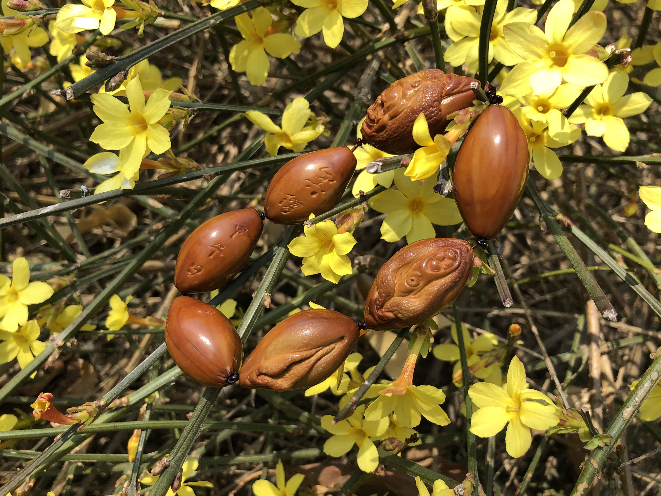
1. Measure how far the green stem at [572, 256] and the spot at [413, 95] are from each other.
5.4 cm
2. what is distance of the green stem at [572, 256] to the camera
16.0 cm
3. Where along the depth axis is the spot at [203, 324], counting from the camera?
14.8 cm
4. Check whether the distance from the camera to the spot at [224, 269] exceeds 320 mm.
no
